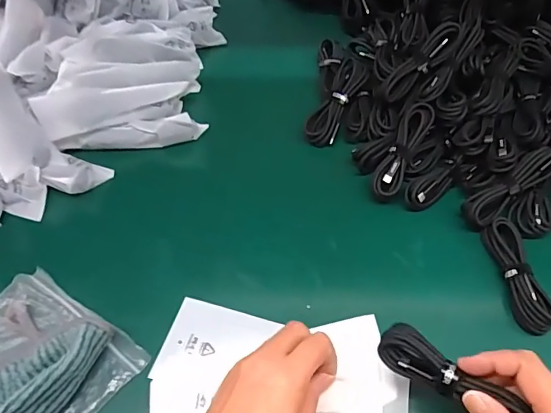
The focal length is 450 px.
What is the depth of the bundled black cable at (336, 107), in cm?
51.6
